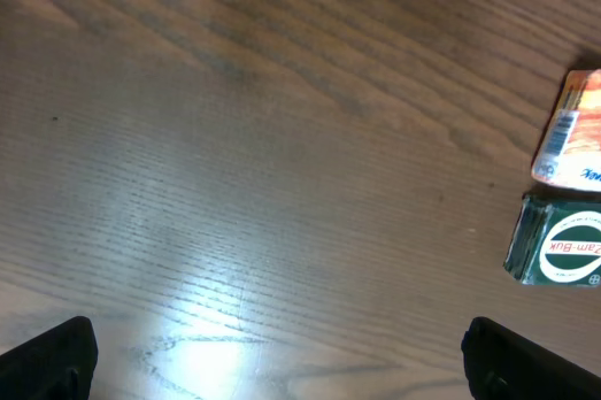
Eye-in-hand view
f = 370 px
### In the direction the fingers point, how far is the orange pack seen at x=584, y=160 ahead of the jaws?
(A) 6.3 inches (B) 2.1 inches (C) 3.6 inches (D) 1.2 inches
(A)

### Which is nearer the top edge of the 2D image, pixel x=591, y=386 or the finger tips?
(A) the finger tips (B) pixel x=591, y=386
(A)

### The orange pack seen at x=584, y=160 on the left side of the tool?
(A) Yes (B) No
(B)

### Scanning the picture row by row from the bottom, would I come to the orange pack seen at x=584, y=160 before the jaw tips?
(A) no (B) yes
(A)

